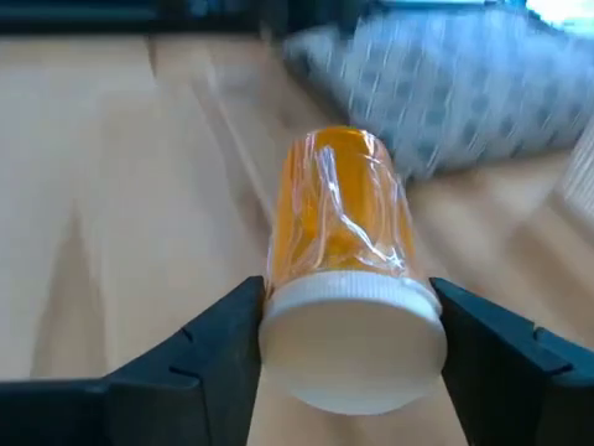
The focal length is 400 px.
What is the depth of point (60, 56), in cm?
34.7
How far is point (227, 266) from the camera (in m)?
0.22
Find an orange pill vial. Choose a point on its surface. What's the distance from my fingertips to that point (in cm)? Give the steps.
Where the fingertips would meet: at (350, 293), depth: about 10.9 cm
Orange pill vial: at (352, 333), depth: about 8.4 cm
Ahead = object depth - fingertip depth = 8.4 - 10.9 = -2.5 cm
Right of the fingertips: about -0.2 cm
Down from the fingertips: about 0.4 cm
Straight-line distance = sqrt(ahead^2 + right^2 + down^2) = sqrt((-2.5)^2 + (-0.2)^2 + 0.4^2) = 2.5 cm
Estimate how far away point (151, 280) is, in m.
0.20
